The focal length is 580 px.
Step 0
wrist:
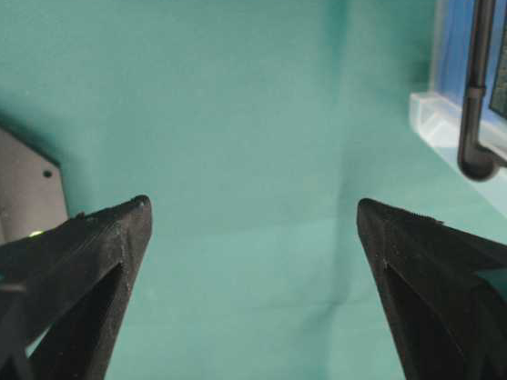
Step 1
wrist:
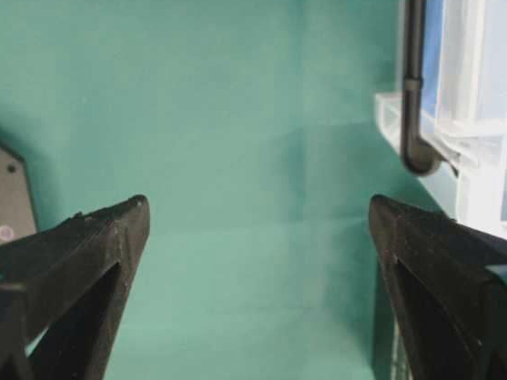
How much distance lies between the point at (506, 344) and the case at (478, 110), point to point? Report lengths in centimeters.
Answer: ~15.3 cm.
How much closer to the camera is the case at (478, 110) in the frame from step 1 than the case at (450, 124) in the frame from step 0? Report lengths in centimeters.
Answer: 13.4 cm.
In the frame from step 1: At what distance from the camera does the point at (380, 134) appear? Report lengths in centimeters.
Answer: ~39.7 cm.
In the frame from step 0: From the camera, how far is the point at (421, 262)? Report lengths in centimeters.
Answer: ~11.7 cm.
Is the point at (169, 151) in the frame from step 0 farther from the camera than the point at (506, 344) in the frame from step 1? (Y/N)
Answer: Y.
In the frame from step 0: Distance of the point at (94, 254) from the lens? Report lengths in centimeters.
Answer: ~12.3 cm.
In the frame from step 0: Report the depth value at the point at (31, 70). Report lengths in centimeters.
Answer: ~34.9 cm.
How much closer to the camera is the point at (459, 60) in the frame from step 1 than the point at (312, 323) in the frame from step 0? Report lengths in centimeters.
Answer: 24.7 cm.
